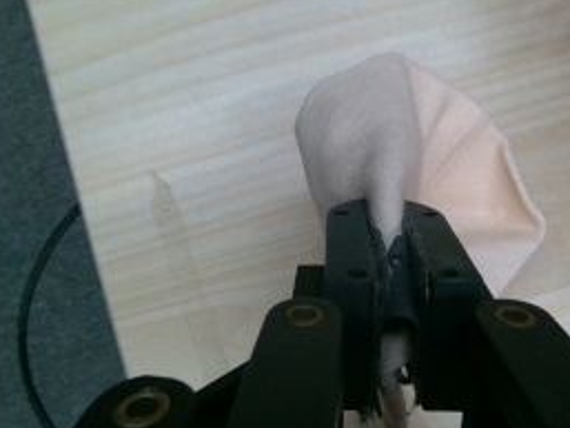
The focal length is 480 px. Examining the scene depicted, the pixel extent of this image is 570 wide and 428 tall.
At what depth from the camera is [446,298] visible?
75 millimetres

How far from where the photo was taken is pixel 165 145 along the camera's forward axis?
19.3cm

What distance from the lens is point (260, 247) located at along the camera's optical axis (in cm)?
18.5

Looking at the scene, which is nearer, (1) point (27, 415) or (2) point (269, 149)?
(2) point (269, 149)

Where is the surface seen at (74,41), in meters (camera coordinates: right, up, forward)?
(-0.082, 0.069, 0.201)

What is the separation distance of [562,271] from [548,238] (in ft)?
0.04

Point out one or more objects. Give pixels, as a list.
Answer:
- pale peach cloth (424, 162)

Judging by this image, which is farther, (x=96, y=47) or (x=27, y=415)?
(x=27, y=415)

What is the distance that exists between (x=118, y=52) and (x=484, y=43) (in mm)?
144

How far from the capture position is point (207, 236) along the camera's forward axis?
0.19 m

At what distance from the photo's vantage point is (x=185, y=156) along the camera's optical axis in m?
0.19

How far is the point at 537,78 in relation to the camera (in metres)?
0.18

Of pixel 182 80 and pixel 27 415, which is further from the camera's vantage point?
pixel 27 415

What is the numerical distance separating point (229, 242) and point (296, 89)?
6.5 centimetres

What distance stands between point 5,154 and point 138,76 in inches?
31.59

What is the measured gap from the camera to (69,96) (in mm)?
199

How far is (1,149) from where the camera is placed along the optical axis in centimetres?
88.2

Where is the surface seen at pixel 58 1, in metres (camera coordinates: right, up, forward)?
(-0.089, 0.085, 0.203)
